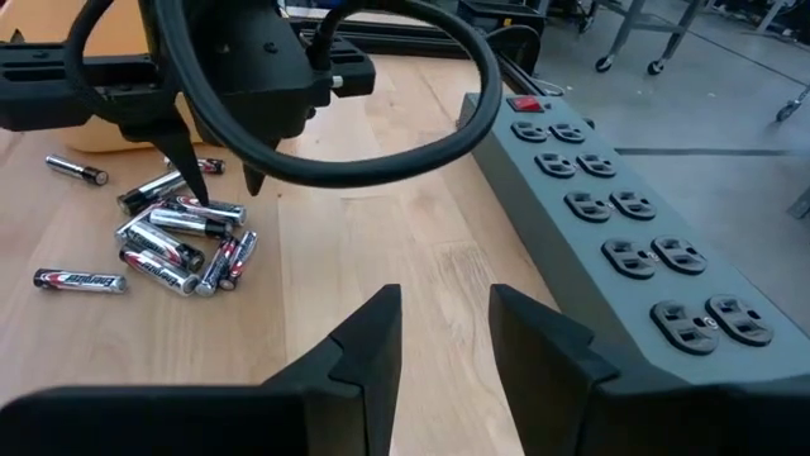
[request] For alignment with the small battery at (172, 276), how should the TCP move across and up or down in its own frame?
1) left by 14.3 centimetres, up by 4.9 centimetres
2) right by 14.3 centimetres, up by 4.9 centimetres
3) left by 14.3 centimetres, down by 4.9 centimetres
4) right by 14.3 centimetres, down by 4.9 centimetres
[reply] 3
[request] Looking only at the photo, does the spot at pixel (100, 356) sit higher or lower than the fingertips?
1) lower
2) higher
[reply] 1
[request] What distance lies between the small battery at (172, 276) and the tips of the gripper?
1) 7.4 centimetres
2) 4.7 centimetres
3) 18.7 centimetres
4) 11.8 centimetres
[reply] 3
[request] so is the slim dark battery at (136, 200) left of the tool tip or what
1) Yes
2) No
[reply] 1
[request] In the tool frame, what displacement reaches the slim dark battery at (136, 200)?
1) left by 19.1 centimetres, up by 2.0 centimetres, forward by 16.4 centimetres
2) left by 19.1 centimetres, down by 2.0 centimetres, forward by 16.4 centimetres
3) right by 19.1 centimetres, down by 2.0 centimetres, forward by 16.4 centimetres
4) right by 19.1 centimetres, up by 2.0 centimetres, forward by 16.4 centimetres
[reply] 2
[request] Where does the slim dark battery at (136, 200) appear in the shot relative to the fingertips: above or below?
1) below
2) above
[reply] 2
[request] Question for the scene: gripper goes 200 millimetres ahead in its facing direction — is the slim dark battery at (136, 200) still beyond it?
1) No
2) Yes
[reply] 1
